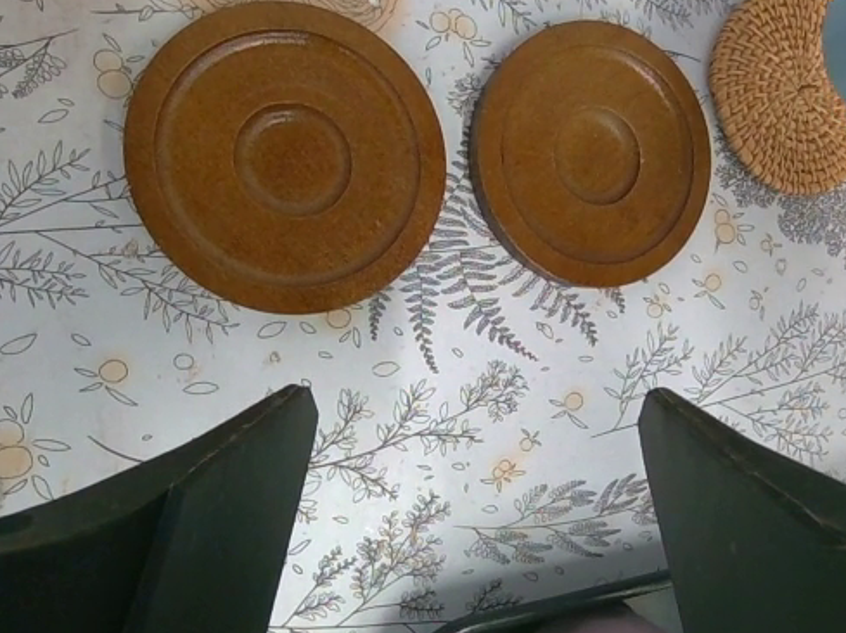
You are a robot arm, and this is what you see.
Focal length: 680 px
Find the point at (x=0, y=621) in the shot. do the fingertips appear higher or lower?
higher

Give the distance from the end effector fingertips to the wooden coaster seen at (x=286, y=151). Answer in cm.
roughly 13.5 cm

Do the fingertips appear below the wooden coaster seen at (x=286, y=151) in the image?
yes

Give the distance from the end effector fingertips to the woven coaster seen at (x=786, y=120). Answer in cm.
roughly 24.5 cm

